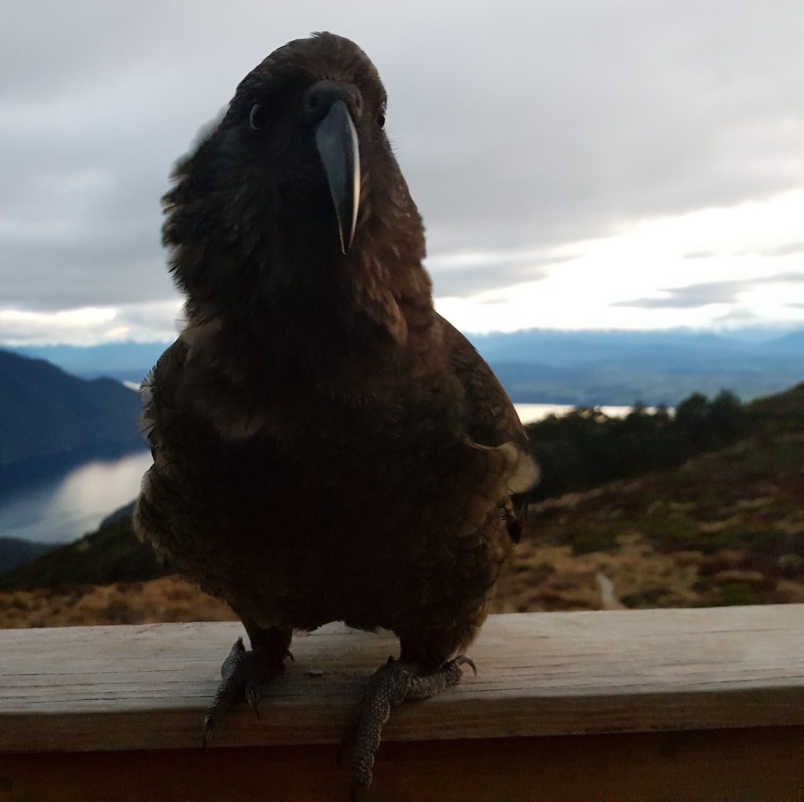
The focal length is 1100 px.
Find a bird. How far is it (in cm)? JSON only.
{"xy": [325, 398], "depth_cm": 45.1}
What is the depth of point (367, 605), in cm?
49.5
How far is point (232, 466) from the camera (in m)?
0.46
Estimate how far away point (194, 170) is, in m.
0.48
